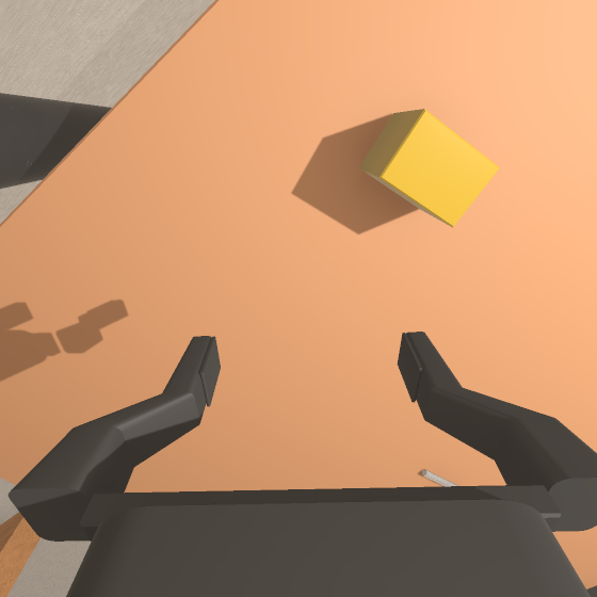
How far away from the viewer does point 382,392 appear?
0.35 meters

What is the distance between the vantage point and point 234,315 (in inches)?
11.92

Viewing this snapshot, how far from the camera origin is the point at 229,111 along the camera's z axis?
0.767ft

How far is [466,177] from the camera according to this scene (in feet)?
0.67

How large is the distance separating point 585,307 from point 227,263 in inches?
12.97

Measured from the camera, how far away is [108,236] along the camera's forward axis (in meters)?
0.27

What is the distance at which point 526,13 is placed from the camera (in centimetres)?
21.9

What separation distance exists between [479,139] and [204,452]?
0.39 m

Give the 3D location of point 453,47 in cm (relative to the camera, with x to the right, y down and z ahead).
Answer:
(10.1, -16.4, 22.5)

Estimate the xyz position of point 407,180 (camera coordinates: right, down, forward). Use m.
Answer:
(0.065, -0.070, 0.204)

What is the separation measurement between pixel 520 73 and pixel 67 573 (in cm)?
277.1

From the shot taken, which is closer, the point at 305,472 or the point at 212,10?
the point at 212,10

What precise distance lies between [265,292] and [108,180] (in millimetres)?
143

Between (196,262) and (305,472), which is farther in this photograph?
(305,472)

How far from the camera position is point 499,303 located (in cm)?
31.3

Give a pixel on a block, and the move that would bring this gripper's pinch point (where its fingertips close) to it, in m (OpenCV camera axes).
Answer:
(429, 165), offset (0.073, -0.095, 0.086)

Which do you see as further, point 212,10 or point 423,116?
point 212,10

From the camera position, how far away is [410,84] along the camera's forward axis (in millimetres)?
233
